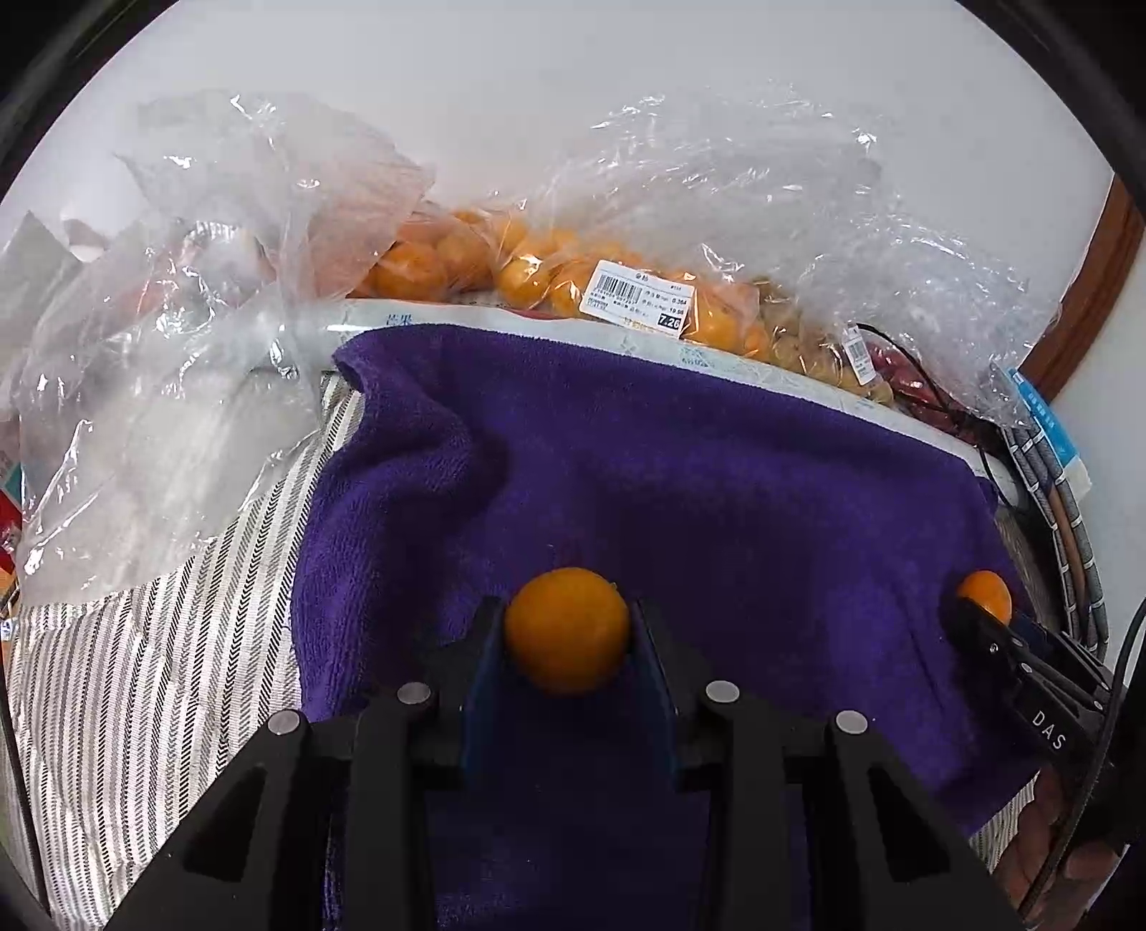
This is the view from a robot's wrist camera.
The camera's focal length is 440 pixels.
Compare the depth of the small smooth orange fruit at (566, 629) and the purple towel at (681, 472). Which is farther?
The purple towel is more distant.
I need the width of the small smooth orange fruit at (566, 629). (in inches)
Looks like 1.3 in.
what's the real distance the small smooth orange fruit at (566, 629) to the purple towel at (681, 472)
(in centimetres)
approx 9.8 cm
